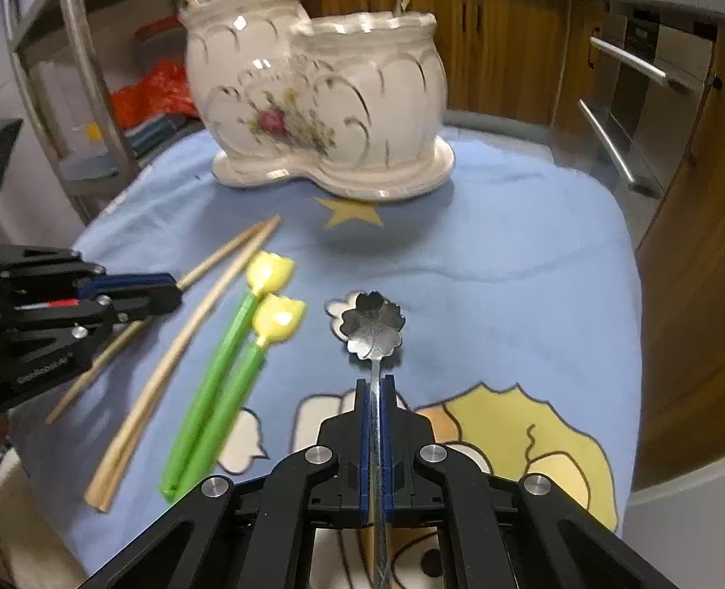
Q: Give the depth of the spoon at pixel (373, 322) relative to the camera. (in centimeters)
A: Somewhere near 14.1 centimeters.
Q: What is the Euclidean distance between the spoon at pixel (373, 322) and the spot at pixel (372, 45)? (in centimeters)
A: About 13.1 centimeters.
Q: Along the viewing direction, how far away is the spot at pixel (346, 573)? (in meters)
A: Depth: 0.086 meters.
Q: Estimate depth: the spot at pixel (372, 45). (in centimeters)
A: Estimated at 12.6 centimeters.
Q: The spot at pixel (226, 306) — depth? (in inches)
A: The depth is 6.6 inches.
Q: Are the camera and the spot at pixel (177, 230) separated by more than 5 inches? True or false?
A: true
